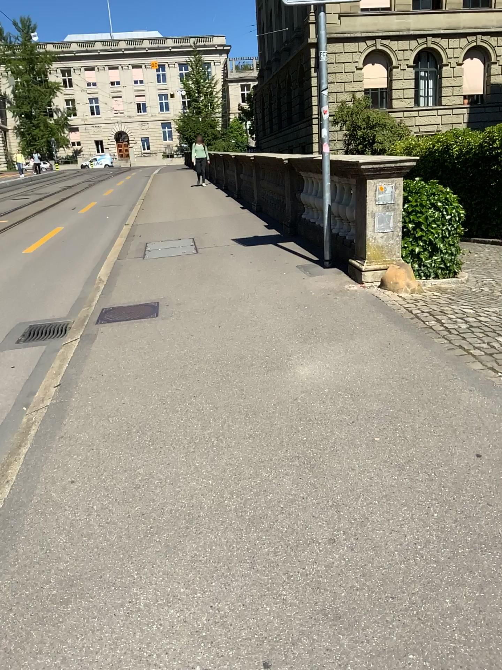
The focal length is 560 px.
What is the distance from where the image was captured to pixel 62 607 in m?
1.74

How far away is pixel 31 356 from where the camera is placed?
13.3ft

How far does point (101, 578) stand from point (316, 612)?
2.34 ft

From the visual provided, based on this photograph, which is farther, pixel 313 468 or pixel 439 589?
pixel 313 468

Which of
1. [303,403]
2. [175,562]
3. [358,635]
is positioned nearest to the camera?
[358,635]

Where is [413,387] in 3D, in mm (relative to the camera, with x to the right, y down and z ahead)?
(861, 290, 2980)

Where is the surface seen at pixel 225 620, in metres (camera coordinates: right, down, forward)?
(-0.08, 0.84, 1.63)

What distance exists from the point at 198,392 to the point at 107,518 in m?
1.11

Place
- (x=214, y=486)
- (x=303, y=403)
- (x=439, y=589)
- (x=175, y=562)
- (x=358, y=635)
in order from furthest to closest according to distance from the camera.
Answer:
(x=303, y=403)
(x=214, y=486)
(x=175, y=562)
(x=439, y=589)
(x=358, y=635)

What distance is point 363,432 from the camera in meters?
2.58

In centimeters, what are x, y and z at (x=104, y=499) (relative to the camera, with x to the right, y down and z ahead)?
(-60, 67, 225)

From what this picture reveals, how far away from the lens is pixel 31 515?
220 cm

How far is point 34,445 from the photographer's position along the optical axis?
273cm

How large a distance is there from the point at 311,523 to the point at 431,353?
68.9 inches

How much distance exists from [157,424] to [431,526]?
1.44 meters

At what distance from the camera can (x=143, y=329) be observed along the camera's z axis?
4297 mm

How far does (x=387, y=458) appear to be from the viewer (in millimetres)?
2359

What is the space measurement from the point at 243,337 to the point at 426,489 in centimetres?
206

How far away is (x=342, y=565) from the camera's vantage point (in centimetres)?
179

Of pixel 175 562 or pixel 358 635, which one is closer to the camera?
pixel 358 635

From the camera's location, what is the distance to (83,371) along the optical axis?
142 inches

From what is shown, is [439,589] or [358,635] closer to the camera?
[358,635]

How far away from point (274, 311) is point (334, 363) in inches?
50.3
